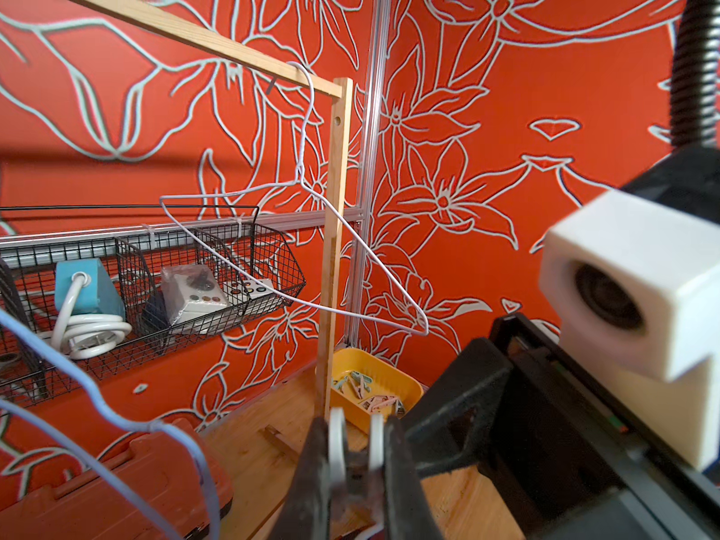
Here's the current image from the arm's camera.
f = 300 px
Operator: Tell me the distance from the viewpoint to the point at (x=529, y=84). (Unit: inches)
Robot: roughly 24.1 in
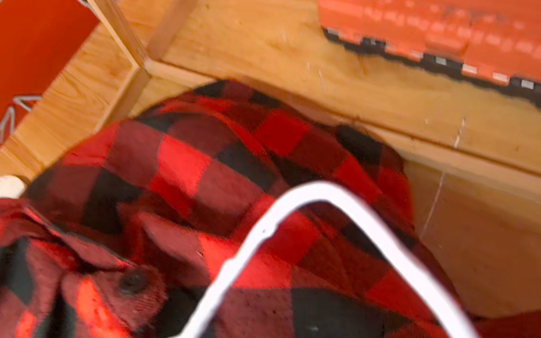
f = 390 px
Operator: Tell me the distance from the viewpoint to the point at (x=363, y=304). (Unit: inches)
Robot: roughly 6.3 in
